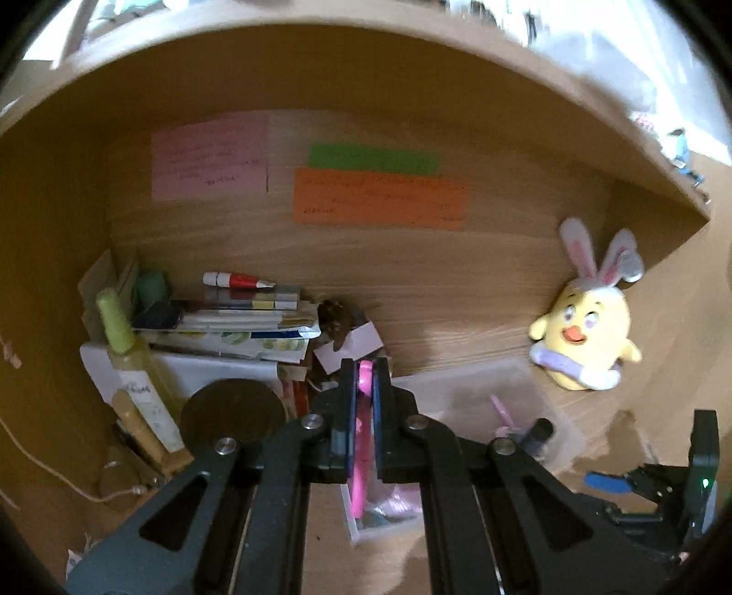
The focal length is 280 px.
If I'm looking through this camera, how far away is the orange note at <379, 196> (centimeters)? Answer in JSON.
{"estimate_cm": 30.2}

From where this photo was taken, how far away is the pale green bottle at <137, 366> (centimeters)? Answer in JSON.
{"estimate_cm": 15.5}

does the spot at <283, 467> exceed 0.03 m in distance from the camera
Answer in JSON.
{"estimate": true}

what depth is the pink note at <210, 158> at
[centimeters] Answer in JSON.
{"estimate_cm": 24.4}

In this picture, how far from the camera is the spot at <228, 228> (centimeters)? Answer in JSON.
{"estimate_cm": 28.7}

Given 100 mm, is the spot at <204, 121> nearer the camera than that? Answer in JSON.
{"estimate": false}

